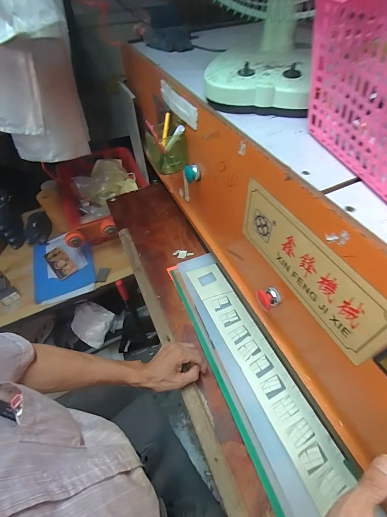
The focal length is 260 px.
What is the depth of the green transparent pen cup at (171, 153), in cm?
63.3
